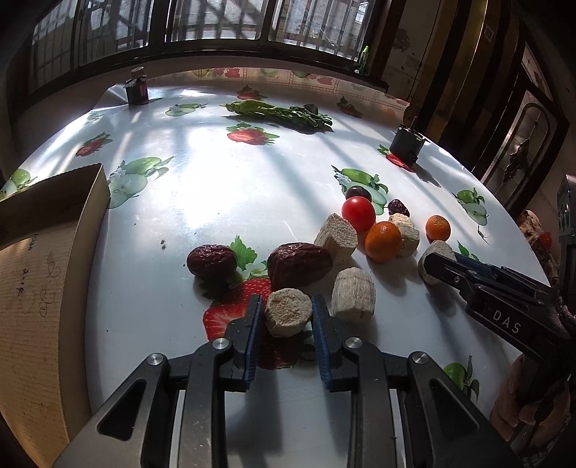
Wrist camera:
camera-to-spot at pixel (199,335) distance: 4 inches
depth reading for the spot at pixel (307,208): 8 inches
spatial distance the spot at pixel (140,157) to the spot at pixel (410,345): 13 inches
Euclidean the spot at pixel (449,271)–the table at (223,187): 8 inches
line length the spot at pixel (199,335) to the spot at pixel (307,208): 5 inches
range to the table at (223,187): 8 inches
